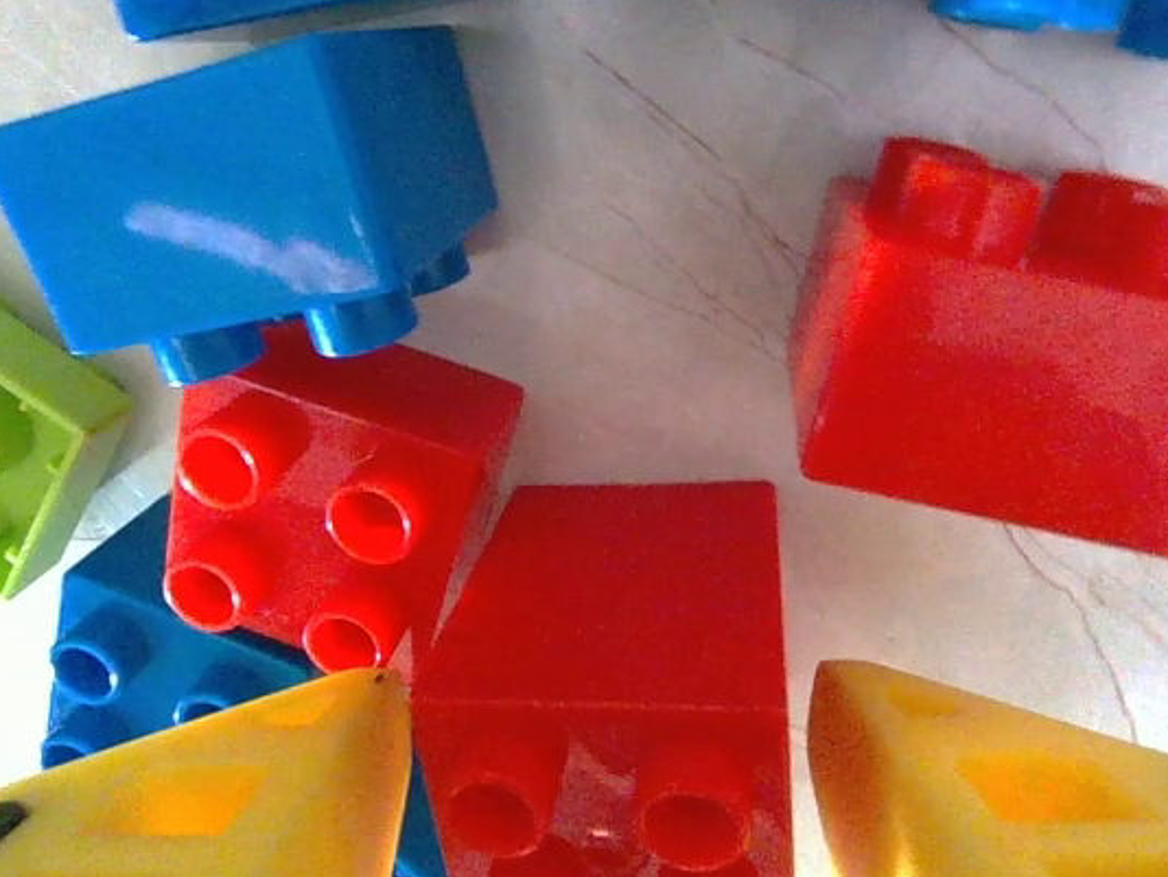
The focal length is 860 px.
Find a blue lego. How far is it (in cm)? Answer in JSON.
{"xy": [305, 178], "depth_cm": 6.3}
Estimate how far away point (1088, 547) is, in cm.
9.6
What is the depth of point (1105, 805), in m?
0.065
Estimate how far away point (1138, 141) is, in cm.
8.0
